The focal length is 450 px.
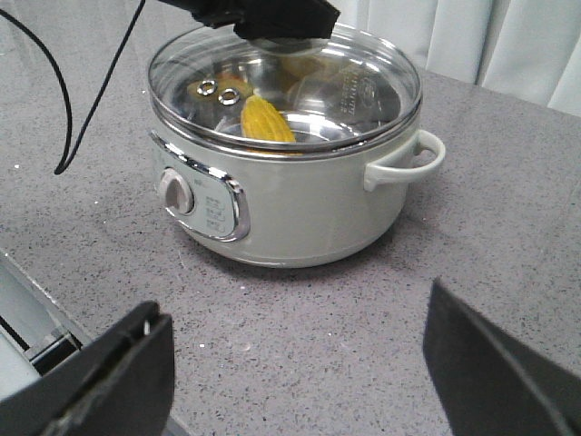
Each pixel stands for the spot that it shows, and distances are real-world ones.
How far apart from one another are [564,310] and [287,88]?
1.118 feet

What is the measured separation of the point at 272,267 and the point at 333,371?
0.098 meters

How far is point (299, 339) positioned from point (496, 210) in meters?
0.268

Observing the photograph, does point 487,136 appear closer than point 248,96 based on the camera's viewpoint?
No

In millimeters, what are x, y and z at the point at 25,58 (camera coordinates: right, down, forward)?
(-440, -250, 758)

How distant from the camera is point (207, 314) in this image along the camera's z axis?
37.6cm

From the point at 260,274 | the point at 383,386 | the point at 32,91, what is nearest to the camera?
the point at 383,386

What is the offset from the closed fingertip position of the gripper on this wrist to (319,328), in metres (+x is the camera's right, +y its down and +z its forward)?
(0.023, 0.067, 0.251)

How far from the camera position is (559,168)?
545 mm

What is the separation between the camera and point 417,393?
0.328m

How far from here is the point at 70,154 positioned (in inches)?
21.61

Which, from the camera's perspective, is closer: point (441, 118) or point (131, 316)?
point (131, 316)

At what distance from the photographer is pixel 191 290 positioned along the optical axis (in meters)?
0.395

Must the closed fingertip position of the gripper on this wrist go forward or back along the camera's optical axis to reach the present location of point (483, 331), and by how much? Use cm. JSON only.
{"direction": "back", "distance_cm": 2.6}

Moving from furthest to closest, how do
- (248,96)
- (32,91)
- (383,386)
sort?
(32,91) > (248,96) > (383,386)

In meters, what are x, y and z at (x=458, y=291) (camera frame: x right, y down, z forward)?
(0.152, 0.074, 0.399)

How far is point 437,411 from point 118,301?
26.7 centimetres

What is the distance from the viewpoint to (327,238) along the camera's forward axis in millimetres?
366

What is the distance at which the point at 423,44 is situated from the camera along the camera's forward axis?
72.6cm

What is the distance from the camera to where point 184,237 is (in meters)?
0.445

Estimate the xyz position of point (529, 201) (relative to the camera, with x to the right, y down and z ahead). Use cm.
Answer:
(26.6, -0.7, 49.5)

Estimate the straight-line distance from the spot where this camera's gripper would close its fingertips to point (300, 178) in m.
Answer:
0.213

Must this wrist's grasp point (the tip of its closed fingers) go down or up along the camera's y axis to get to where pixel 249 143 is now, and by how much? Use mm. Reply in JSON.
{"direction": "up", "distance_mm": 77}

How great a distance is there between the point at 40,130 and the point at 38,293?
10.84 inches

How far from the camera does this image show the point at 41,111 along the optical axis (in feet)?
2.053

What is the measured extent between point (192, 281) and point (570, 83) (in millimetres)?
581

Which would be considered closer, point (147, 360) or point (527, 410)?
point (527, 410)
